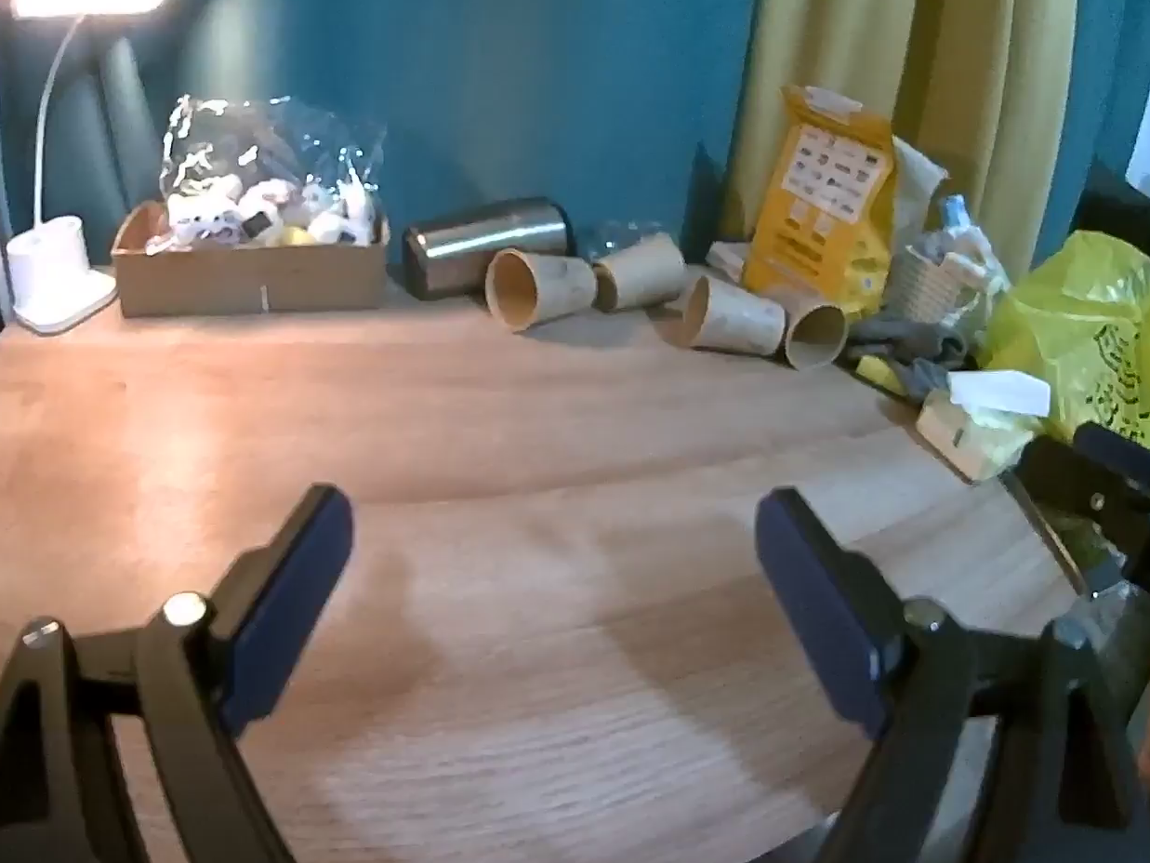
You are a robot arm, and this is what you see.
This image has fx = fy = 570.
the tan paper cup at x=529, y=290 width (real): 6.0 centimetres
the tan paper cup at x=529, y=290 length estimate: 10.2 centimetres
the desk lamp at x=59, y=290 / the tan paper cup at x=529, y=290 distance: 45.1 centimetres
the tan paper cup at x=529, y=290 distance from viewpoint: 51.8 centimetres
